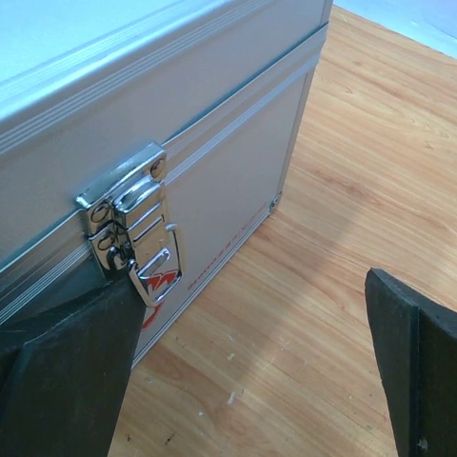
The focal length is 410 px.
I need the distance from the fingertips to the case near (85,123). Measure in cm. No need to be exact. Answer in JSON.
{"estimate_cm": 8}
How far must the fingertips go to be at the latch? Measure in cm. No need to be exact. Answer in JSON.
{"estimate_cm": 5}
